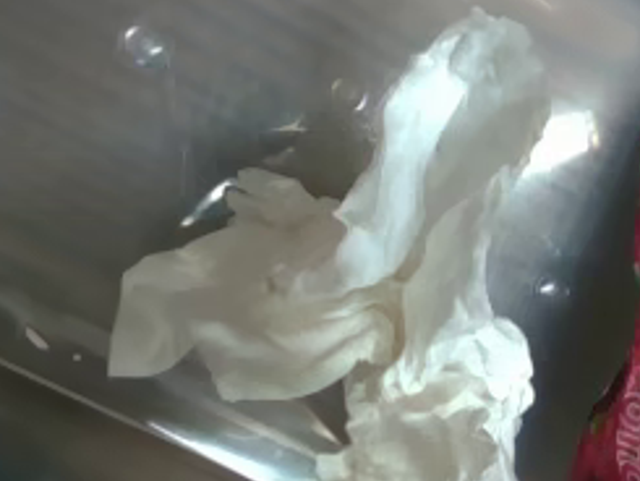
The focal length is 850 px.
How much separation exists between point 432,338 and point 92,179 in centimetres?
9.2

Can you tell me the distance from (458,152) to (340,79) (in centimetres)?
7.1

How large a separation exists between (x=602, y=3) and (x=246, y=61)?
95mm

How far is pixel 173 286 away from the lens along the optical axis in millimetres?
184

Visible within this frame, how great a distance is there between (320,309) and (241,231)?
0.084 feet

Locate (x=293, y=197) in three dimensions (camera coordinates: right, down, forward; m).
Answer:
(-0.006, -0.010, 0.192)

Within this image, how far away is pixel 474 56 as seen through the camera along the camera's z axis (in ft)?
0.453

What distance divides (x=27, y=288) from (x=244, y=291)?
64 millimetres

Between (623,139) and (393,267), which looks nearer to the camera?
(393,267)

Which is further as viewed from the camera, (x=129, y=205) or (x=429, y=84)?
(x=129, y=205)

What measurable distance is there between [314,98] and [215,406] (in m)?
0.083

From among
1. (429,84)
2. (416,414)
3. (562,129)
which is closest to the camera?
(429,84)

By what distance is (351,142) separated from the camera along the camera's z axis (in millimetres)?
215

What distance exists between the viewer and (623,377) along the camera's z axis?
0.664 ft

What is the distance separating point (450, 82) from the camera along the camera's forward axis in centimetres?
14.2

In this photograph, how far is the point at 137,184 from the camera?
0.208 m

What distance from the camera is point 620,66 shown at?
0.730ft

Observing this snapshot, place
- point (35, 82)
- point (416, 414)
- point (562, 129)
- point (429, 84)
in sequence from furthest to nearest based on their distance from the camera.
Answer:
point (562, 129) → point (35, 82) → point (416, 414) → point (429, 84)

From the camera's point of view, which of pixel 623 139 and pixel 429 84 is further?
pixel 623 139

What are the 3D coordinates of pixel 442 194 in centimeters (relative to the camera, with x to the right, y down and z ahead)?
(2.2, -0.8, 15.3)

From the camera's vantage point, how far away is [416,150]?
14.8 cm

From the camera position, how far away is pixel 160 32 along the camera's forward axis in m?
0.203

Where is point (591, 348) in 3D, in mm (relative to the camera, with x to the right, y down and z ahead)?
(76, 30, 236)
